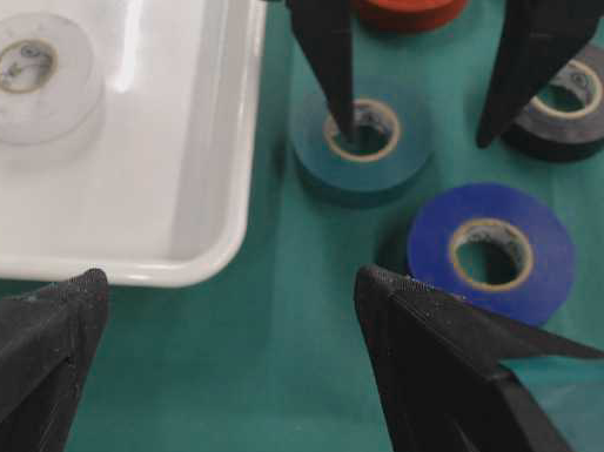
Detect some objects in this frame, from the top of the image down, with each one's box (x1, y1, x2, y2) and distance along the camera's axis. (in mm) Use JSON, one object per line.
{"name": "black tape roll", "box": [503, 45, 604, 162], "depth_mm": 362}
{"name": "blue tape roll", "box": [291, 77, 432, 203], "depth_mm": 378}
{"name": "blue tape roll", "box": [407, 183, 575, 325], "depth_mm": 336}

